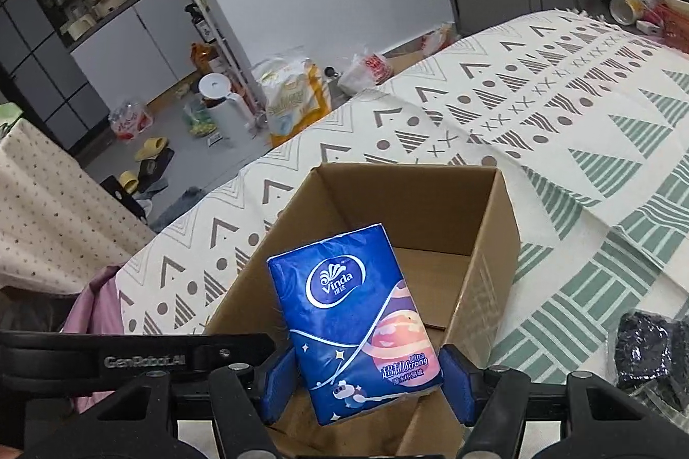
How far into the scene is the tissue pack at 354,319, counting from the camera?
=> It's roughly 13.0 centimetres from the lens.
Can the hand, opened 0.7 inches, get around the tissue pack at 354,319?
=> nope
